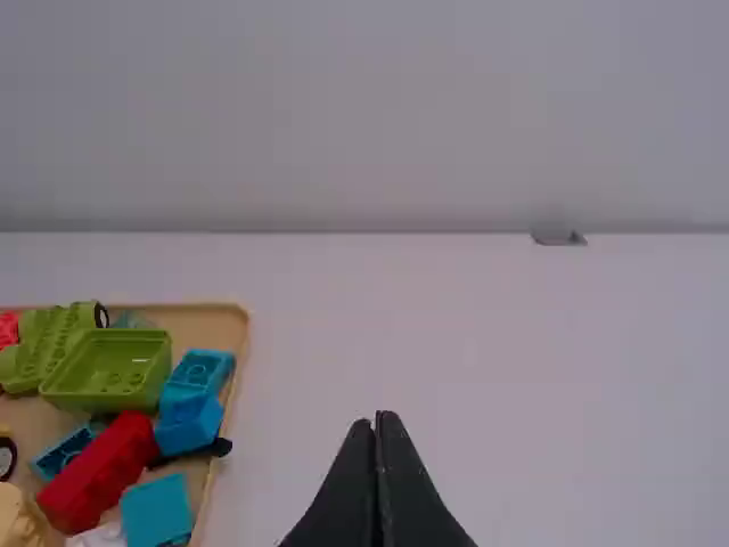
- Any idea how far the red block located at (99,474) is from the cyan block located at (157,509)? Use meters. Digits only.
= 0.042
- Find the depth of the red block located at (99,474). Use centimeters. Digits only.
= 25.0
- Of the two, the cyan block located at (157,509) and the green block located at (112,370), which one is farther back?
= green block
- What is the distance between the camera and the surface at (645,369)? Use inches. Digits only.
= 14.6
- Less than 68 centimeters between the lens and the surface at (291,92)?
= Yes.
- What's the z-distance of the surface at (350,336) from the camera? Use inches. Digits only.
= 15.7
